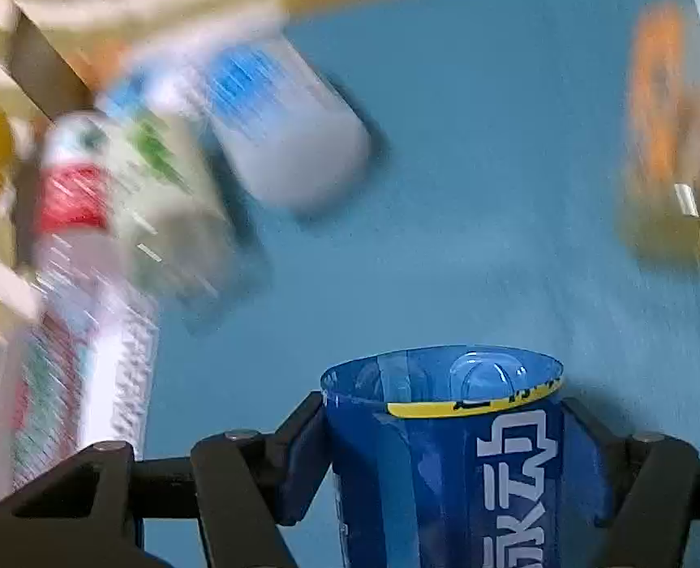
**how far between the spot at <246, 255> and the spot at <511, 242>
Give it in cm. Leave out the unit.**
14.6

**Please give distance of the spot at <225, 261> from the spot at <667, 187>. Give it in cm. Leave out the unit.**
22.5

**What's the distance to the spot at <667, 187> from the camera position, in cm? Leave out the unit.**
16.7

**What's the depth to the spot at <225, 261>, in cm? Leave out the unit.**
32.0

